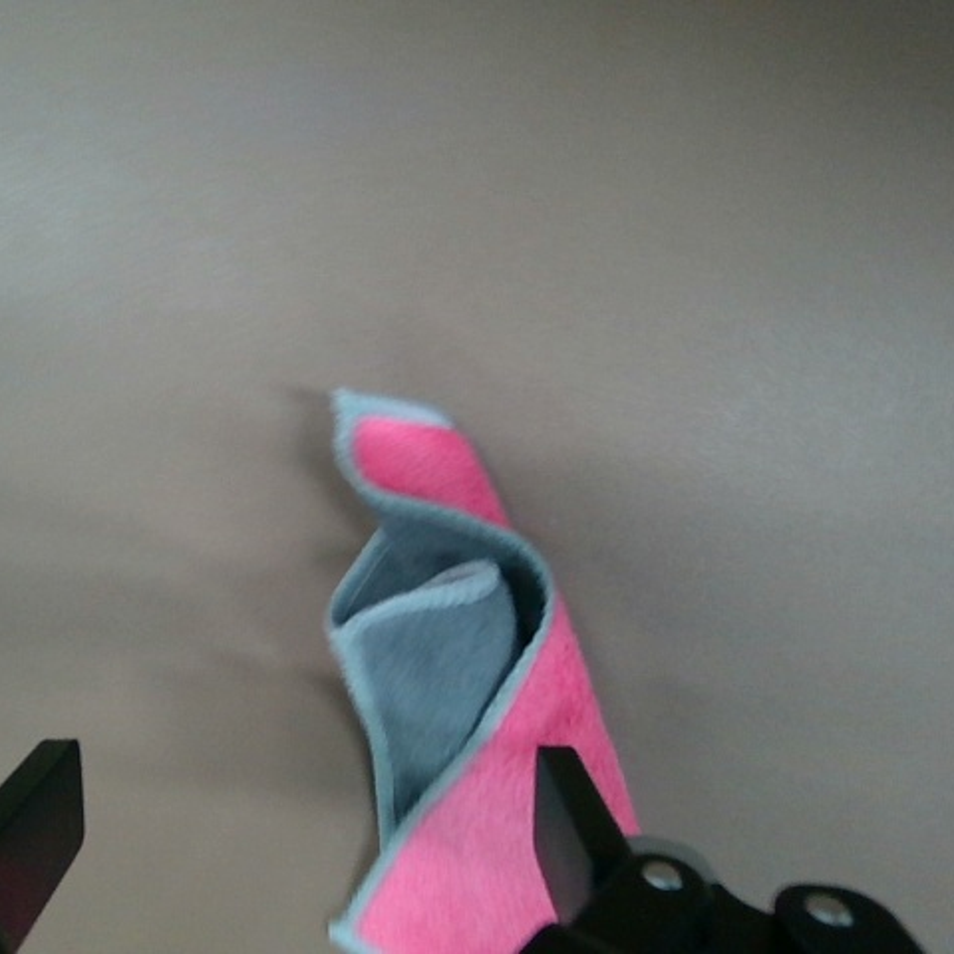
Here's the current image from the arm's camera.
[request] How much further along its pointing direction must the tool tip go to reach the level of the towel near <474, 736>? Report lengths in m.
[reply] about 0.049 metres
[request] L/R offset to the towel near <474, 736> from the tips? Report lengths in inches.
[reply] 1.6 inches right
